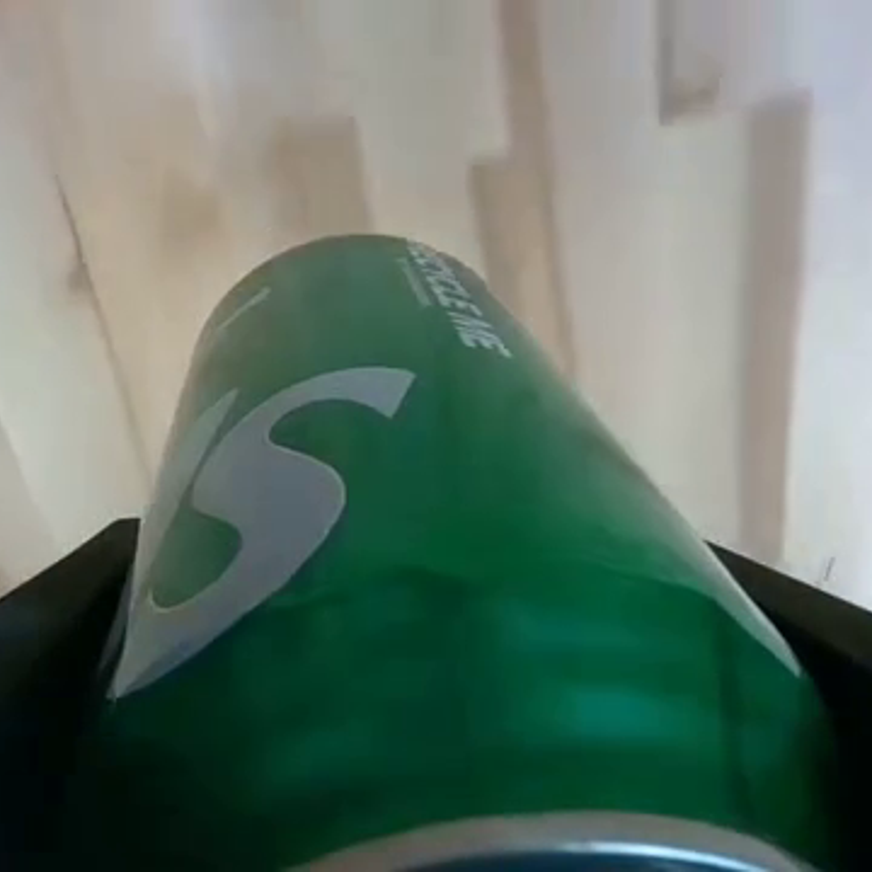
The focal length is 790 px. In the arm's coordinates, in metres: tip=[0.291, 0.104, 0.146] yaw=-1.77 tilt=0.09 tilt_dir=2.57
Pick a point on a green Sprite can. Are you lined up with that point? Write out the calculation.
Green Sprite can: at (459, 674)
Where the gripper would land: (396, 278)
Gap right in the picture ≈ 0.000 m
Gap up in the picture ≈ 0.021 m, after correcting for the viewing angle (in raw pixels, the point is below the landing spot)
Picture right, in the arm's axes = (cos(yaw), sin(yaw)) = (cos(-1.77), sin(-1.77)) = (-0.198, -0.980)
Picture up, in the arm's axes = (-sin(yaw), cos(yaw)) = (0.980, -0.198)
Move = gap right × picture right + gap up × picture up = 0.000 × (-0.198, -0.980) + 0.021 × (0.980, -0.198) = (0.021, -0.004) m
Goal = tip + move = (0.291, 0.104) + (0.021, -0.004) = (0.312, 0.100) m
Distance to move = √(0.021² + (-0.004)²) = 0.021 m
Lined up (within 0.02 m)? 0.021 ≥ 0.02, so no
